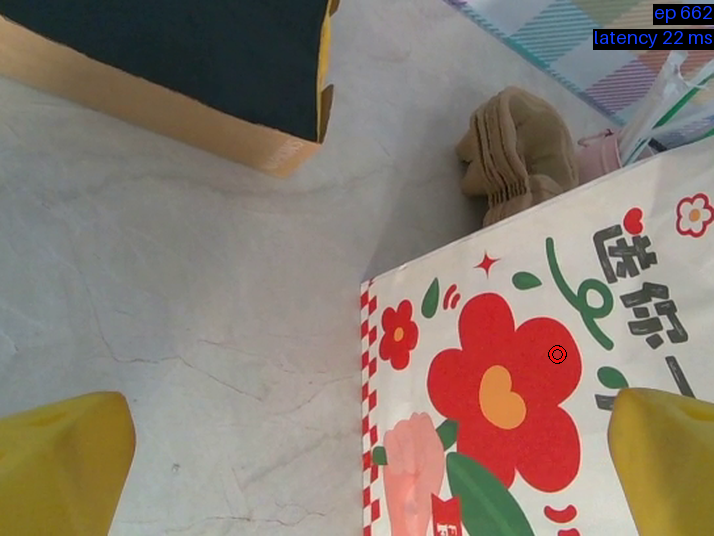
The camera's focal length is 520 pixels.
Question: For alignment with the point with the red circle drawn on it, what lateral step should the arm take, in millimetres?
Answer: Right 94 millimetres

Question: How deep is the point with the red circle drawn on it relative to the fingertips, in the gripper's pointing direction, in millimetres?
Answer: 130 millimetres

